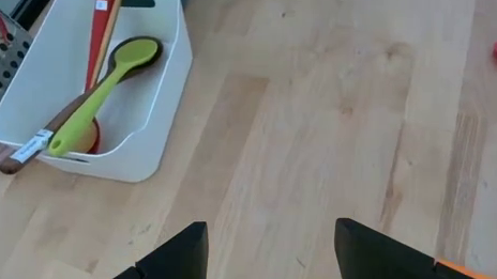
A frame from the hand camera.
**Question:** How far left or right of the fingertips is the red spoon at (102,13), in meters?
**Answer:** Left: 0.146 meters

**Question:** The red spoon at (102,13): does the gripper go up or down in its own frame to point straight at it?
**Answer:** Up

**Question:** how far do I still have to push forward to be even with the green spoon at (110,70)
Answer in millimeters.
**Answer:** 282 millimeters

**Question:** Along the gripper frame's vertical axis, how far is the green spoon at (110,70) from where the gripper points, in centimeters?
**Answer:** Up: 3.2 centimeters

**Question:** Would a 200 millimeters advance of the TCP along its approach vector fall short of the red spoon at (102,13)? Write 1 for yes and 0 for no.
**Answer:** 1

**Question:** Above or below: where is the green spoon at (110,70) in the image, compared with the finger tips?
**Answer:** Above

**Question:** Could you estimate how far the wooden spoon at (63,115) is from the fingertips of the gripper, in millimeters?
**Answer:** 257 millimeters

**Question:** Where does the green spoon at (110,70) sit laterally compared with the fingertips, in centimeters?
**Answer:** Left: 14.3 centimeters

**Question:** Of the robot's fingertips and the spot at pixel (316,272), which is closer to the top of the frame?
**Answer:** The robot's fingertips

